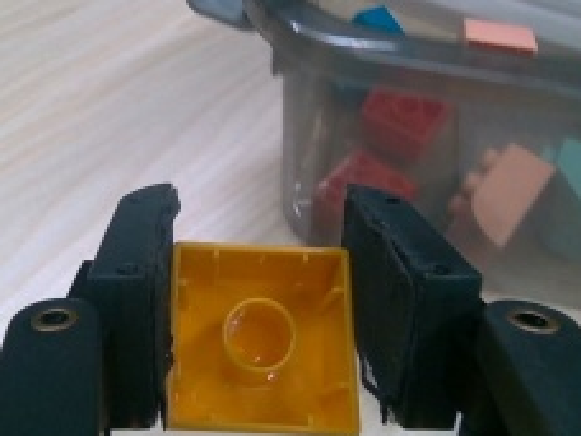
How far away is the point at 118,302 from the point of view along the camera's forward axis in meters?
0.073

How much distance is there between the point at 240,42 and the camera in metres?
0.310

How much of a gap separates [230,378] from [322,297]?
0.022 m

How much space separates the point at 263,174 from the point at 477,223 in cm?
10.0

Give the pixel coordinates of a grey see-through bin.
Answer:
[487, 59]

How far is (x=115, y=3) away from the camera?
1.051 feet

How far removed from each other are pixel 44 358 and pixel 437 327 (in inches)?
2.00

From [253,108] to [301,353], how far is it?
20.6cm

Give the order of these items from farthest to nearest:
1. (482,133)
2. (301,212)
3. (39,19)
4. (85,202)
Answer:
1. (39,19)
2. (85,202)
3. (301,212)
4. (482,133)

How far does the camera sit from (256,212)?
0.828ft

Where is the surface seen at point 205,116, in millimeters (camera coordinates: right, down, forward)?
(-44, -52, 280)

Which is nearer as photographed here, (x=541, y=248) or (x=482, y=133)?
(x=482, y=133)

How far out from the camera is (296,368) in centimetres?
9.5

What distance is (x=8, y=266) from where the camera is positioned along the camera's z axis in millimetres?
226

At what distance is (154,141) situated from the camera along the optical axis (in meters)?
0.268

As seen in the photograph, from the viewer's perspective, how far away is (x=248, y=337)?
0.095 m

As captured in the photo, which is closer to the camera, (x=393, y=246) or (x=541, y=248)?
(x=393, y=246)

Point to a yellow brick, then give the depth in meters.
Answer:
(258, 348), 0.095 meters

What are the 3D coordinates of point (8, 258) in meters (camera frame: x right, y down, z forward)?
(-0.123, 0.018, 0.228)
